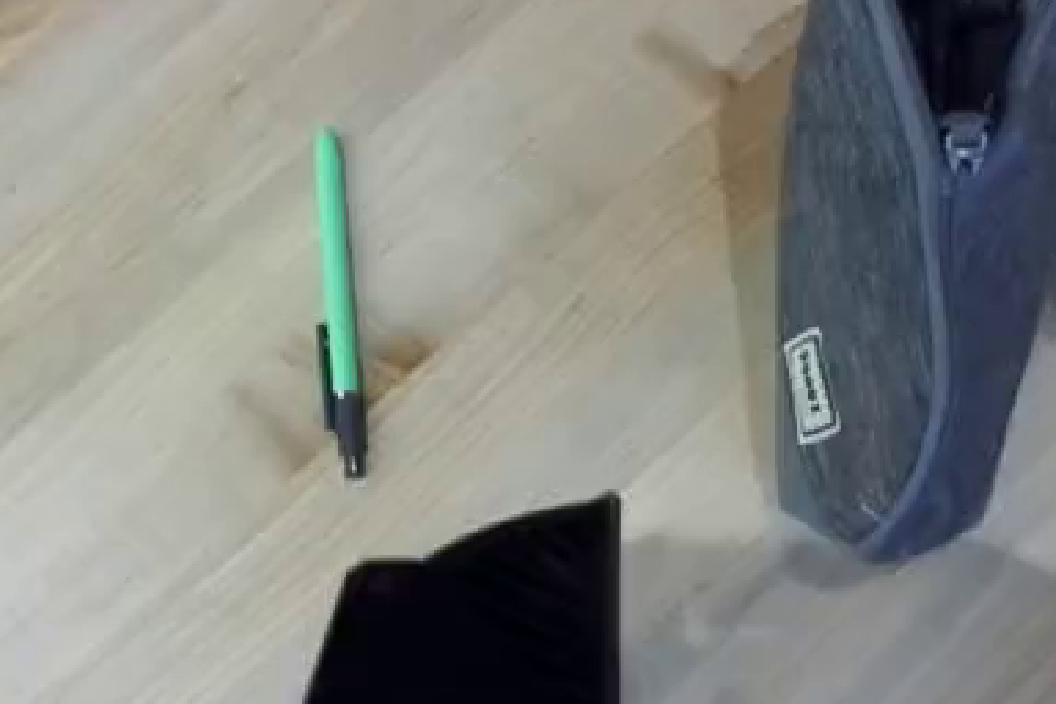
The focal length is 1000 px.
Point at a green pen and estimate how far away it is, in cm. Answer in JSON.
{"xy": [342, 389], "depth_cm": 38.8}
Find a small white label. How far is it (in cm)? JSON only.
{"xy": [812, 405], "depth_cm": 34.1}
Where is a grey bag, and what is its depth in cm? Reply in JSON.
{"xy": [941, 50], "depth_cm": 36.0}
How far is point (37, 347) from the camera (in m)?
0.410
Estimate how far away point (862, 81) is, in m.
0.304
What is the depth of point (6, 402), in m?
0.407
